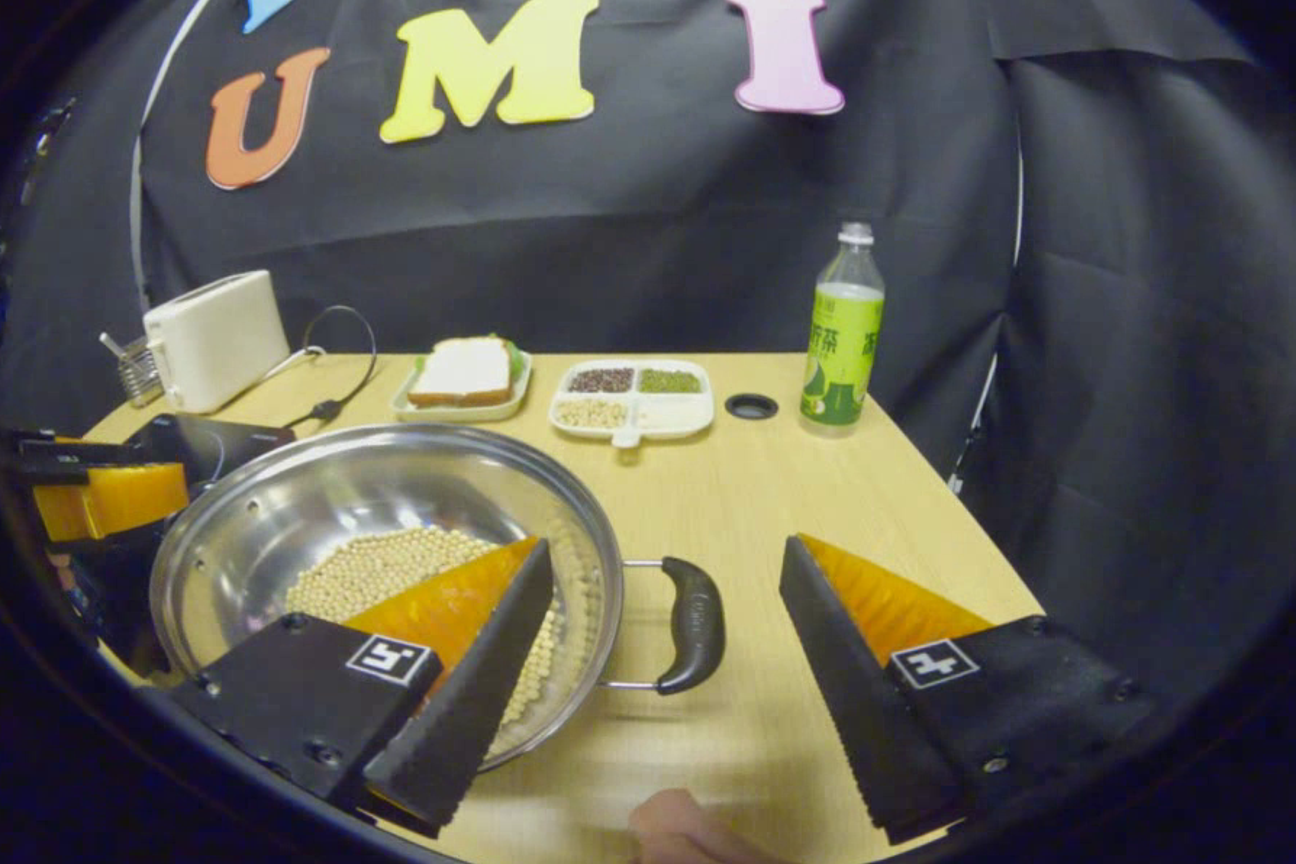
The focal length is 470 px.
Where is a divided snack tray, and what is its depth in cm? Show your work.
Location: (658, 416)
Edge pixels: (551, 403), (713, 403)
Size in pixels = 713 − 551 = 162 px
True size ≈ 16.3 cm
Distance = focal length × true size / size in pixels = 470 × 16.3 / 162 = 47.3 cm
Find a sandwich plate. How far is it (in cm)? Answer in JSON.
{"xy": [408, 409], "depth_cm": 43.3}
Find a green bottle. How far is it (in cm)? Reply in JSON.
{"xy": [845, 315], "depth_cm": 37.3}
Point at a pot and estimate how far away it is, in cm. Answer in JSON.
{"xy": [381, 477], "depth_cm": 27.1}
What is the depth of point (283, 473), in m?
0.234
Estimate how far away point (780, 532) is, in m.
0.301
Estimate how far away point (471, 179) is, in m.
0.609
